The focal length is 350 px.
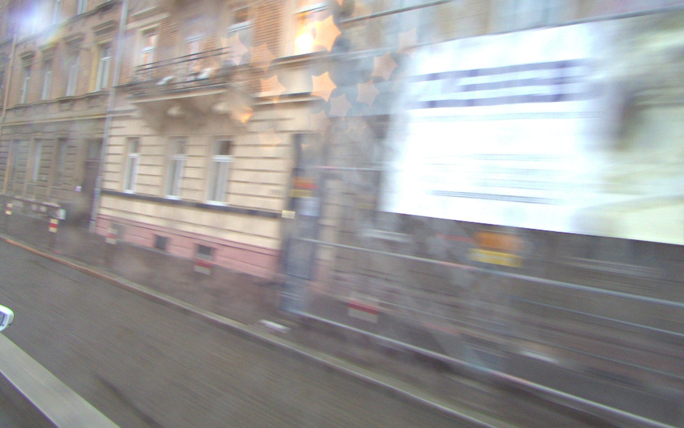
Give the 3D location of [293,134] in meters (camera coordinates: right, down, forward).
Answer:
(-1.19, -2.02, 8.33)

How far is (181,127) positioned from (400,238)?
7583 mm

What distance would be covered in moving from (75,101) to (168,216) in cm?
825

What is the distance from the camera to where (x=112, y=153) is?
1249cm

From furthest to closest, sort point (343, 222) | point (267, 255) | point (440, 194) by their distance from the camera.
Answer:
point (267, 255) > point (343, 222) > point (440, 194)

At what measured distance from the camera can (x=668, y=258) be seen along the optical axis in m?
4.84

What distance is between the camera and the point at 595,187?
3322 mm

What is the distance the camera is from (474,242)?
20.8 feet

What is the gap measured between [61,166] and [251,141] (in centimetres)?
1127

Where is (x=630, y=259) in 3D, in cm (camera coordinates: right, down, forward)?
(449, 53, 550)

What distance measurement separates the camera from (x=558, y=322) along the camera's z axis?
532 cm

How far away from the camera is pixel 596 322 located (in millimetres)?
5134

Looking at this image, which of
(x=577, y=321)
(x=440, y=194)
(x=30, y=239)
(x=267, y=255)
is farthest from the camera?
(x=30, y=239)

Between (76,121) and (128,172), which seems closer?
(128,172)

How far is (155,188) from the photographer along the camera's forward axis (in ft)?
36.2

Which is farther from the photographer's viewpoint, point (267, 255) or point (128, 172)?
point (128, 172)

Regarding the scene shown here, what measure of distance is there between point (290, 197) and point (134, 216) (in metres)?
6.34

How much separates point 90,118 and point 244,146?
849 cm

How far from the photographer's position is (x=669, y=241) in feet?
9.82

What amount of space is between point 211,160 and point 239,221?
2.22 m

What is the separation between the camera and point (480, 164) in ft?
12.5

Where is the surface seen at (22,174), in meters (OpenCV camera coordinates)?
(-15.28, -2.23, 16.72)

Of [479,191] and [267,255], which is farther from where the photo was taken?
[267,255]
